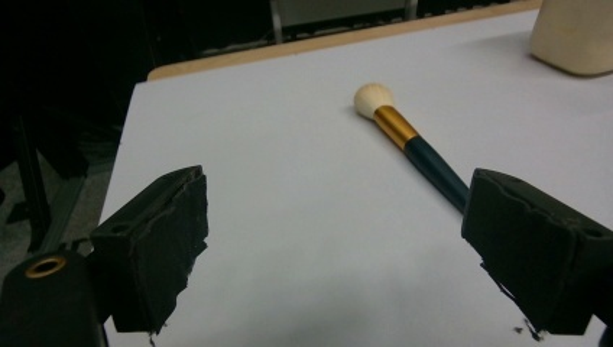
From this vantage point, how far off is point (132, 16)?
~0.997 m

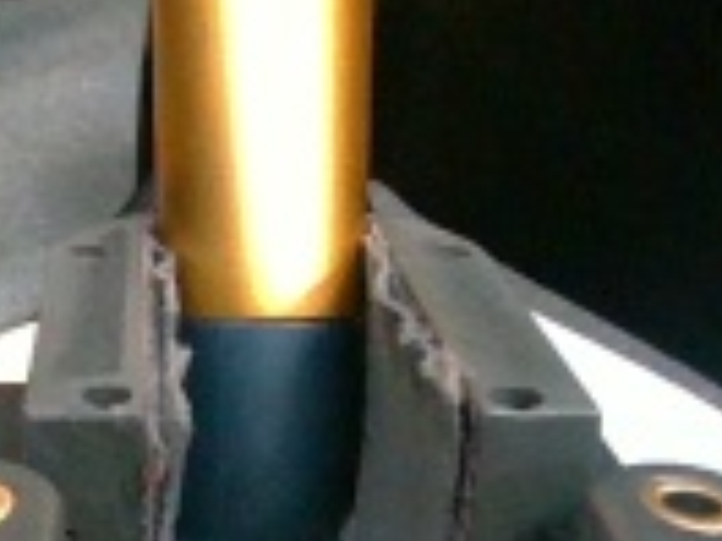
From this vantage point, how far off is point (57, 510)?
~0.069 m

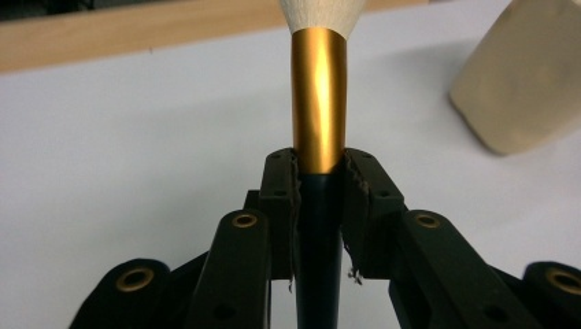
From this vantage point, how far off is point (322, 88)?
~0.092 m

